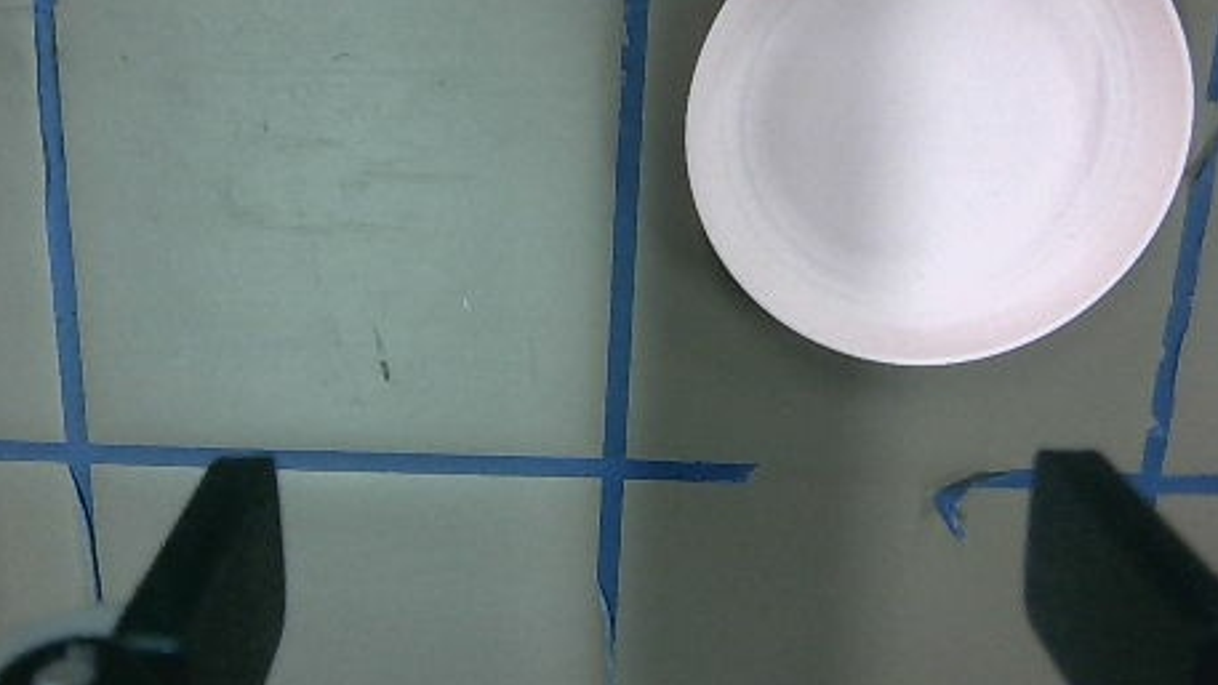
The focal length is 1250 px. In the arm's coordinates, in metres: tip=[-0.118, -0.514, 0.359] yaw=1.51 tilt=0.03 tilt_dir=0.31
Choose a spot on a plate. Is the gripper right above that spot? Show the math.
Plate: pixel (942, 91)
Where the gripper would land: (600, 68)
Error right in the image: about 0.138 m
Error up in the image: about -0.011 m
Image right, in the arm's axes = (cos(yaw), sin(yaw)) = (cos(1.51), sin(1.51)) = (0.061, 0.998)
Image up, in the arm's axes = (-sin(yaw), cos(yaw)) = (-0.998, 0.061)
Move = error right * image right + error up * image up = 0.138 * (0.061, 0.998) + (-0.011) * (-0.998, 0.061) = (0.019, 0.137) m
New position = tip + move = (-0.118, -0.514) + (0.019, 0.137) = (-0.099, -0.377) m
Distance to move = sqrt(0.019^2 + 0.137^2) = 0.138 m
Lined up (within 0.02 m)? 0.138 >= 0.02, so no
